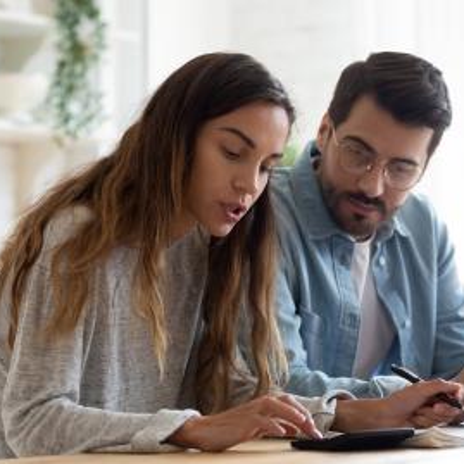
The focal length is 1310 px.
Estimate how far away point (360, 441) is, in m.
1.732
